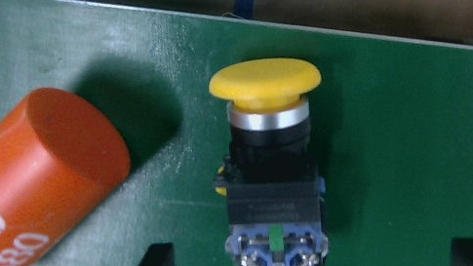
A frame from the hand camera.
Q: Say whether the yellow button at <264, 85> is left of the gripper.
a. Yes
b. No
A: a. Yes
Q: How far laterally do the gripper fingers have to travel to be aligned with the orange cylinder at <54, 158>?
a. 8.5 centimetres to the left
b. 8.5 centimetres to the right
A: a. 8.5 centimetres to the left
